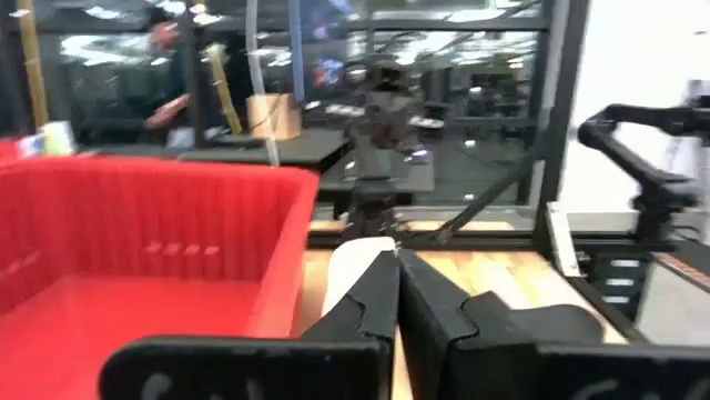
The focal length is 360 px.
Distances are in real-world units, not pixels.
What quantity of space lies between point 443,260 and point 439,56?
3339 mm

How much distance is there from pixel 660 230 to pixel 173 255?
0.980 metres

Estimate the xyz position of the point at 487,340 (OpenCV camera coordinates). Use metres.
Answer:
(0.020, 0.021, 0.056)

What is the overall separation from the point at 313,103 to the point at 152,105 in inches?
134.22

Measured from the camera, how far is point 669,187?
0.733 meters

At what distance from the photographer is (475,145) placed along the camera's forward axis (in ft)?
11.851

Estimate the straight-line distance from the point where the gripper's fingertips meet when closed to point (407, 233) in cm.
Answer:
72.4

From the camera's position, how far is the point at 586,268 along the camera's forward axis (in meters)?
0.785

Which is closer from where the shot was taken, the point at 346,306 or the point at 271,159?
the point at 346,306

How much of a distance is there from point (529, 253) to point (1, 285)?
90.1 cm

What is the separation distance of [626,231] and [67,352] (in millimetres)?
1083

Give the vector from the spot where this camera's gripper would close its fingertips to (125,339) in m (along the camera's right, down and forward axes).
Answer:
(-0.316, 0.158, 0.357)

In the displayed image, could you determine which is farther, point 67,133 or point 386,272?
point 67,133

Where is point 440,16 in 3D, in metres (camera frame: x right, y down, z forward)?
(0.808, -1.842, 3.500)

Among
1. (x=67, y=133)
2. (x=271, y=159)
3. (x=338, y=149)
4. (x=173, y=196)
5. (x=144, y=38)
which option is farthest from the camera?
(x=144, y=38)

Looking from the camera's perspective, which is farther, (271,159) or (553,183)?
(271,159)

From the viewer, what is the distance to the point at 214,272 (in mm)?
613

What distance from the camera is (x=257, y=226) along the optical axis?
593 mm

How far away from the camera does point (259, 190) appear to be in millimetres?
576

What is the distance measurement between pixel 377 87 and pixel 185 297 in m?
0.450

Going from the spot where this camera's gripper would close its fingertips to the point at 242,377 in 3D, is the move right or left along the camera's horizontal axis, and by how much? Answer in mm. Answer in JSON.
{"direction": "left", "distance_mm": 22}

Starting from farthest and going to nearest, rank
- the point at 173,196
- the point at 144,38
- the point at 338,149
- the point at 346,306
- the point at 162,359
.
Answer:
1. the point at 144,38
2. the point at 338,149
3. the point at 173,196
4. the point at 346,306
5. the point at 162,359

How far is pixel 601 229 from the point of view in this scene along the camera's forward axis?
2.856 feet

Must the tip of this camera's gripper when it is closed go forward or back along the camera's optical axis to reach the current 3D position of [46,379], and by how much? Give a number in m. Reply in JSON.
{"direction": "forward", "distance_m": 0.289}

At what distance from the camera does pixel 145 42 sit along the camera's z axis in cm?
352.0

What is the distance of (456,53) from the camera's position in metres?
3.577

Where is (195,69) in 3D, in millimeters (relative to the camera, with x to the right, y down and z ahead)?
(-509, -421, 1117)
